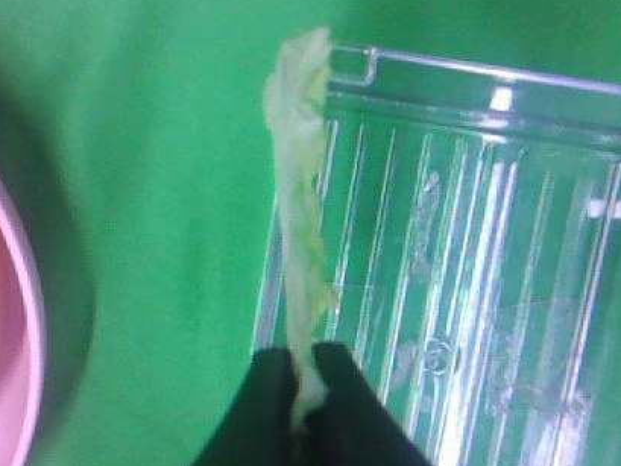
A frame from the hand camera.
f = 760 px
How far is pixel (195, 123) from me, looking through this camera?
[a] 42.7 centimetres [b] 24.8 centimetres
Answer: b
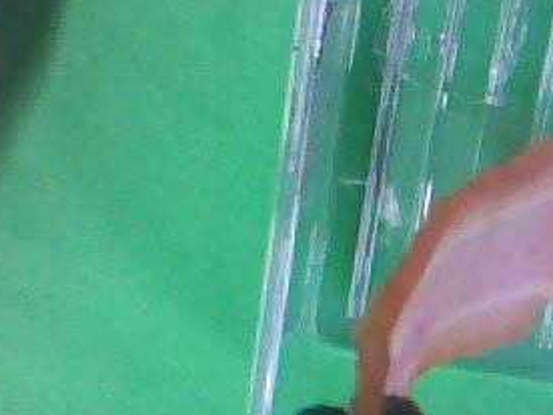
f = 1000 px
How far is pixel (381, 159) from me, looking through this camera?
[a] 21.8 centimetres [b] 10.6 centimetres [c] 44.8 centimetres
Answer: a
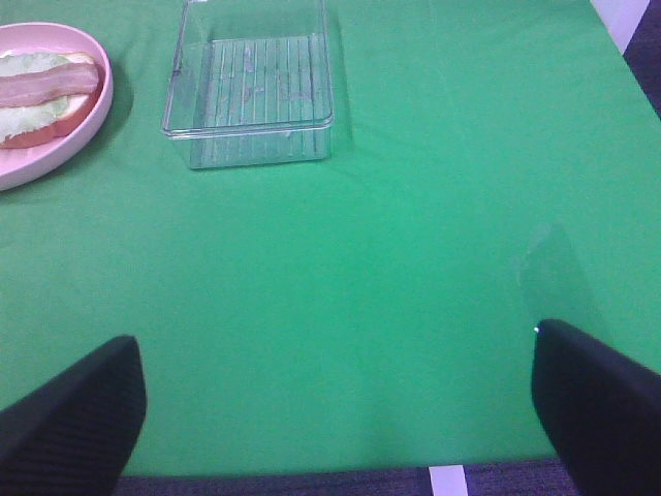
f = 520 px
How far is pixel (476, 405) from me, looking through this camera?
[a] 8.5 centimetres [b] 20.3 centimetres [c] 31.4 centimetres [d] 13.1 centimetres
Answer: c
